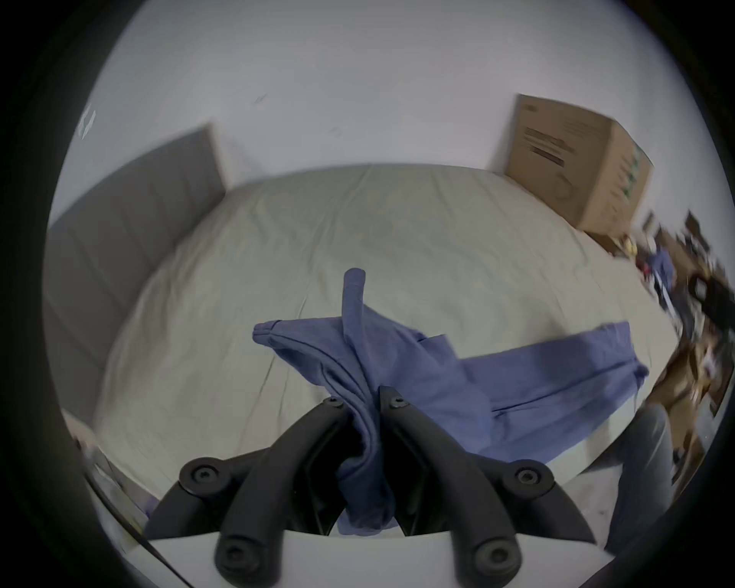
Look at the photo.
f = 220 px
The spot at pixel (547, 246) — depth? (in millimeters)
465 mm
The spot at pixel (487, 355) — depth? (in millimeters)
276 mm
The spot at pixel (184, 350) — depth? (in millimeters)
296 mm
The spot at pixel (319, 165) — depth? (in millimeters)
920 mm
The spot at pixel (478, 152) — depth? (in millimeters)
896 mm
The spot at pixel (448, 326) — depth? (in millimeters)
318 mm
